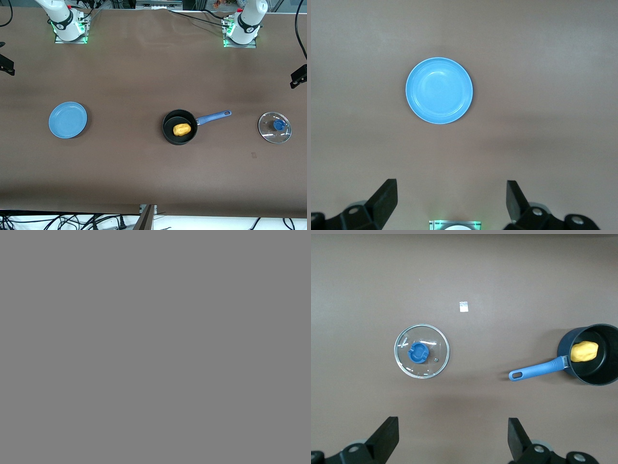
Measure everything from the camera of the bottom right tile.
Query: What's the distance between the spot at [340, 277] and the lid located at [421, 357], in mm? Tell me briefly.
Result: About 358 mm, straight-line.
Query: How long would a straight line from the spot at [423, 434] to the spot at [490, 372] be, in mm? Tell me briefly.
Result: 300 mm
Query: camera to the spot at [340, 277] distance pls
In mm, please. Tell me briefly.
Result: Roughly 568 mm from the viewpoint.
